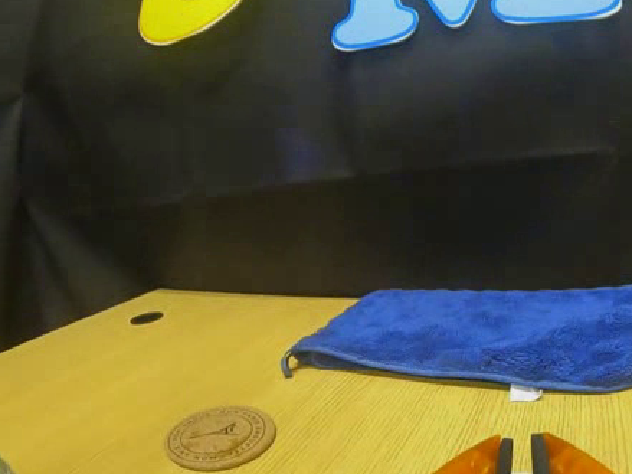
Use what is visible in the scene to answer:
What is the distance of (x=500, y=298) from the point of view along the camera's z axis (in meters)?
0.43

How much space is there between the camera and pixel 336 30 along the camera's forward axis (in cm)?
55.5

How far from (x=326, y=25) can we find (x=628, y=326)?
545 mm

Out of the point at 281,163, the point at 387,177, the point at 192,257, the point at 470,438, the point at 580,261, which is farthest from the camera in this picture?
the point at 192,257

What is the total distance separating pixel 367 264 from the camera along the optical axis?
60.0 cm

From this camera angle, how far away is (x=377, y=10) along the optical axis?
522 millimetres

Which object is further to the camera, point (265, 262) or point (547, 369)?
point (265, 262)

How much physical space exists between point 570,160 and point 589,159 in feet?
0.07

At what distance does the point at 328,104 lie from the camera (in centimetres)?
57.7

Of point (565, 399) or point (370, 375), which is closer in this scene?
point (565, 399)

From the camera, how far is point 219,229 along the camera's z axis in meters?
0.72

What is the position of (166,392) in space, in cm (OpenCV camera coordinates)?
(-16.7, 16.7, 42.4)

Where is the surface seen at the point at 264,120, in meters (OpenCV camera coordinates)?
(-0.083, -0.182, 0.632)

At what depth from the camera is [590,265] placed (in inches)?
17.79

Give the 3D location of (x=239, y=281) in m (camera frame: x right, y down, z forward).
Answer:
(-0.127, 0.078, 0.731)

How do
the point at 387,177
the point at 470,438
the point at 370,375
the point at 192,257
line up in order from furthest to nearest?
the point at 192,257 > the point at 387,177 > the point at 370,375 > the point at 470,438

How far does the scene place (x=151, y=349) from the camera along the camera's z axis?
561 millimetres

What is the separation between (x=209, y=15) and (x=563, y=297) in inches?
26.91

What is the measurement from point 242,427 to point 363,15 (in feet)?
1.76

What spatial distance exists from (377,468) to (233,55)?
629mm

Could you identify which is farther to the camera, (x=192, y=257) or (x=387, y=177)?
(x=192, y=257)

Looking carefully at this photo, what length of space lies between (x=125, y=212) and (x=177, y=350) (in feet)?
1.35

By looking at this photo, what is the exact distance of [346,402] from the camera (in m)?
0.35
